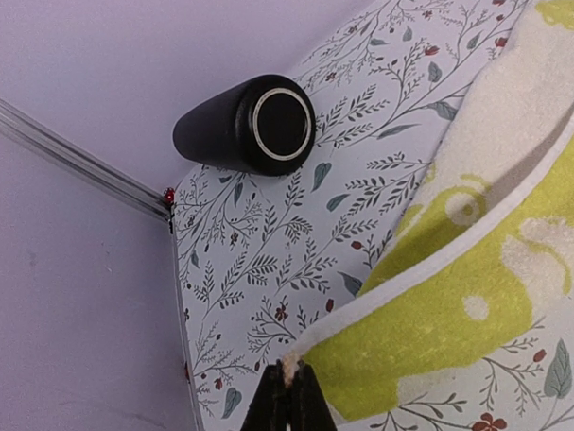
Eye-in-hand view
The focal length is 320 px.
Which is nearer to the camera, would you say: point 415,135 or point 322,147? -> Point 415,135
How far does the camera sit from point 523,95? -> 193 millimeters
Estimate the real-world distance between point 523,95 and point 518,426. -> 230 millimeters
